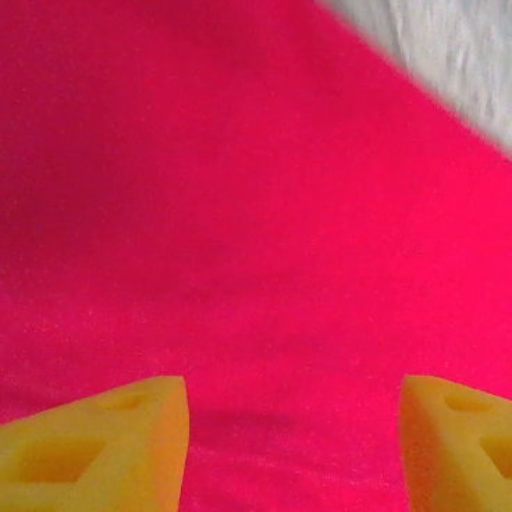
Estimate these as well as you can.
In the end effector's frame, what displacement reaches the red cloth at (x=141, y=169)? 36 millimetres to the left / 22 millimetres up / 52 millimetres forward
